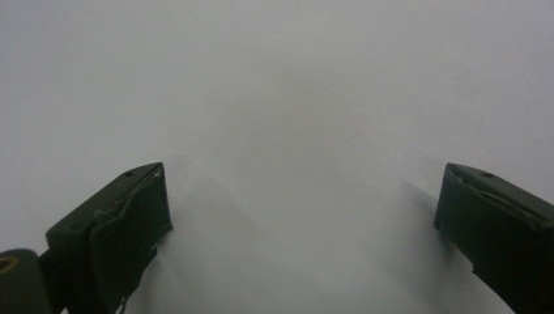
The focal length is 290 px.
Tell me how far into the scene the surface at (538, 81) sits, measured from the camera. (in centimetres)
14 centimetres
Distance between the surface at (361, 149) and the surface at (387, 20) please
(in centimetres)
7 centimetres
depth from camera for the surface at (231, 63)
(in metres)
0.14 metres
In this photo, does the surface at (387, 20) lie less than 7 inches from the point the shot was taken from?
yes
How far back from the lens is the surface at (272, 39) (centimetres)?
15 centimetres
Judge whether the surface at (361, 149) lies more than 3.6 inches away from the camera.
yes
